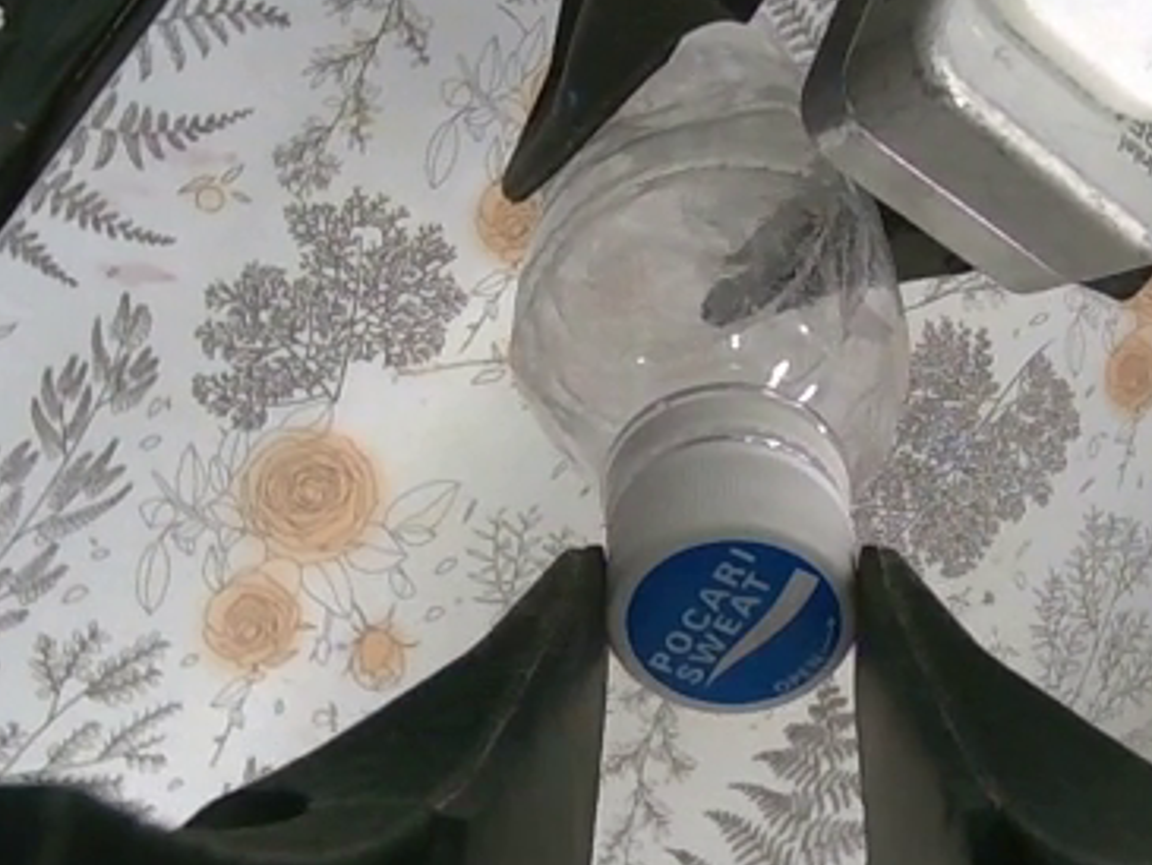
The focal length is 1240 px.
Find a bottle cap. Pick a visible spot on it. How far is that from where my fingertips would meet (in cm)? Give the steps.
Where the fingertips would meet: at (734, 578), depth ≈ 14.9 cm
Bottle cap: at (727, 481), depth ≈ 14.0 cm
Forward = object depth - fingertip depth = 14.0 - 14.9 = -0.9 cm
Right of the fingertips ≈ -0.1 cm
Down from the fingertips ≈ -1.2 cm
Total distance = √(forward² + right² + down²) = √((-0.9)² + (-0.1)² + (-1.2)²) = 1.5 cm
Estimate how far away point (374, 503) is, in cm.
38.0
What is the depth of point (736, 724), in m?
0.44
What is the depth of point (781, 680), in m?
0.14
